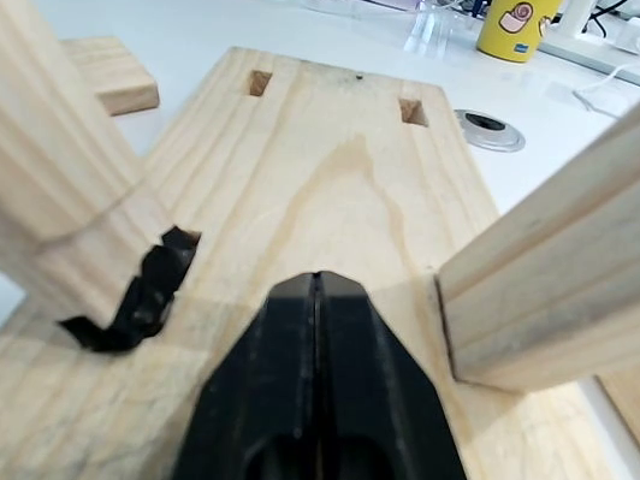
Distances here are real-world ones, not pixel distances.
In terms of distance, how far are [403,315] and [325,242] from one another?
0.114 ft

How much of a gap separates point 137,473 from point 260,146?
0.401 ft

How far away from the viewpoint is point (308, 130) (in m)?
0.170

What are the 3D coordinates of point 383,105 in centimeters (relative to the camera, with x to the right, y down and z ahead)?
(3.4, -7.2, 20.5)

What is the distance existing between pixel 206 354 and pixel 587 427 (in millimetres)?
95

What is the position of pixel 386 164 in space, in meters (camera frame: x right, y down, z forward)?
(0.029, -0.032, 0.162)

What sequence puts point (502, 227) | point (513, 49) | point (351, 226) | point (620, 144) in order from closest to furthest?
point (620, 144) < point (502, 227) < point (351, 226) < point (513, 49)

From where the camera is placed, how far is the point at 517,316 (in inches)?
3.29

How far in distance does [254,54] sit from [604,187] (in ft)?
0.657

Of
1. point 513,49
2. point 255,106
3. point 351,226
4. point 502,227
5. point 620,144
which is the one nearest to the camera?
point 620,144

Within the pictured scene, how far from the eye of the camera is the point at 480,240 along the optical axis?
0.344 ft

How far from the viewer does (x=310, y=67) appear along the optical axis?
22.4cm

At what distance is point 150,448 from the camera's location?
0.070m

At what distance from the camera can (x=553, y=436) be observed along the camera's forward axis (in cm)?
8.6

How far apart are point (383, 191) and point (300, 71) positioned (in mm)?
109

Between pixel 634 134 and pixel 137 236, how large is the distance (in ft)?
0.346

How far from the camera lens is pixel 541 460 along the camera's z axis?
8.2 cm

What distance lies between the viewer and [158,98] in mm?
201

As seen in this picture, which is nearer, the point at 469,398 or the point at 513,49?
the point at 469,398

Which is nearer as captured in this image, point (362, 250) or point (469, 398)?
point (469, 398)

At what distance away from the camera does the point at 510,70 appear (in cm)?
39.1

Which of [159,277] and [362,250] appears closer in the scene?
[159,277]

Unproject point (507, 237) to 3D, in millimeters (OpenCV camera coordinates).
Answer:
(47, 0, 94)
